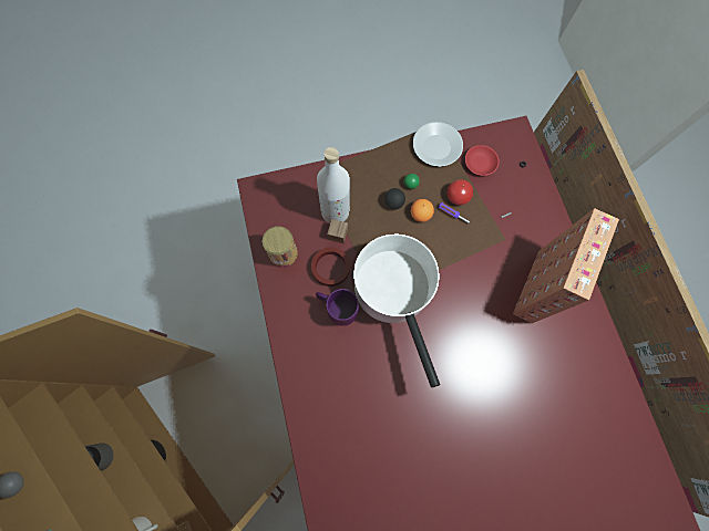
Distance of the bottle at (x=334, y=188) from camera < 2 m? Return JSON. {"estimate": true}
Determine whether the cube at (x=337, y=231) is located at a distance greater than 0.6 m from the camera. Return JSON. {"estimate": true}
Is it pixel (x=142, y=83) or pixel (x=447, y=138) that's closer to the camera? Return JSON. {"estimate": "pixel (x=447, y=138)"}
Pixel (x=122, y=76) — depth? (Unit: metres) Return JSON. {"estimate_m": 2.43}
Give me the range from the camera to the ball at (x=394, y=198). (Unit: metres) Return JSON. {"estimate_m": 1.18}
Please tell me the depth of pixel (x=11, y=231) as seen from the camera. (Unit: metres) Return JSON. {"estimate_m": 2.17}
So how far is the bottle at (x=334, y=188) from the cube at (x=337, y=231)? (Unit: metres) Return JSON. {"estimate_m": 0.16}
